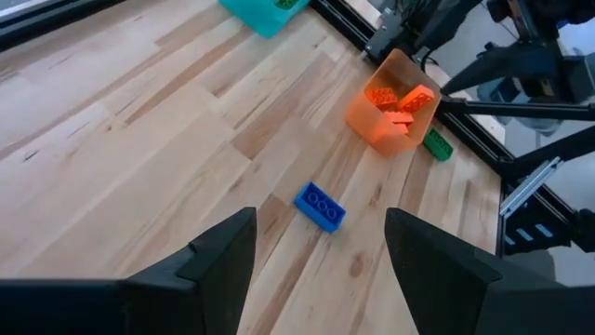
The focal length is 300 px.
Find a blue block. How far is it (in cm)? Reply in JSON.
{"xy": [312, 201], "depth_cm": 39.5}
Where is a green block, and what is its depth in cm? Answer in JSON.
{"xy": [437, 144], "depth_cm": 57.6}
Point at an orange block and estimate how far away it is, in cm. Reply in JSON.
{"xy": [420, 96], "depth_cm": 55.0}
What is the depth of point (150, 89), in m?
0.374
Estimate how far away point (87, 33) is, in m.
0.366
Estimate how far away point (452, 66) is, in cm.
59.3
